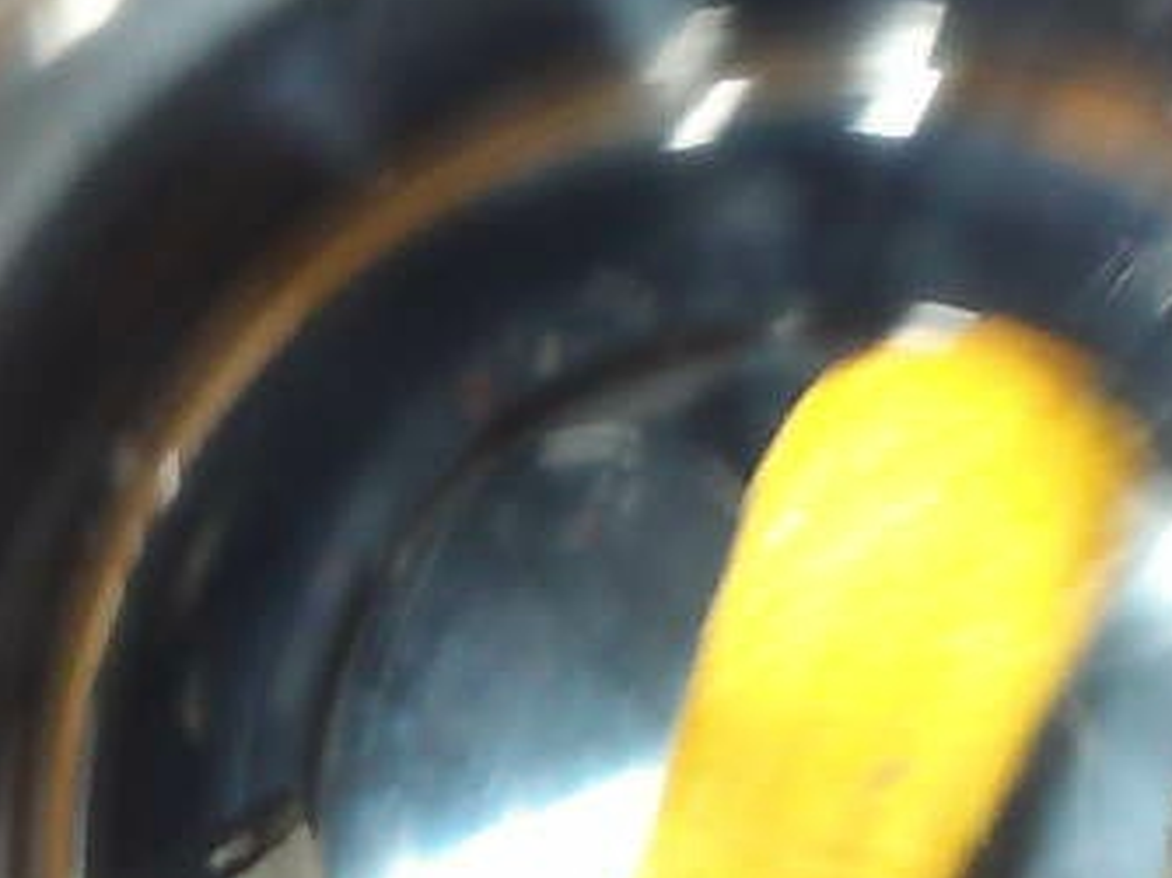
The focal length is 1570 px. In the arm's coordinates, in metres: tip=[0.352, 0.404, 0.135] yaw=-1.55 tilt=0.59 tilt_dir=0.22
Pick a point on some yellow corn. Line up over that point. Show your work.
Yellow corn: pixel (837, 746)
Spot straight below the gripper: (767, 834)
Gap right in the image ~ 0.007 m
Gap up in the image ~ 0.009 m
Image right, in the arm's axes = (cos(yaw), sin(yaw)) = (cos(-1.55), sin(-1.55)) = (0.021, -1.000)
Image up, in the arm's axes = (-sin(yaw), cos(yaw)) = (1.000, 0.021)
Move = gap right * image right + gap up * image up = 0.007 * (0.021, -1.000) + 0.009 * (1.000, 0.021) = (0.009, -0.007) m
New position = tip + move = (0.352, 0.404) + (0.009, -0.007) = (0.361, 0.397) m
Length of the move = sqrt(0.009**2 + (-0.007)**2) = 0.011 m
Lined up to begin with (within 0.02 m)? 0.011 < 0.02, so yes
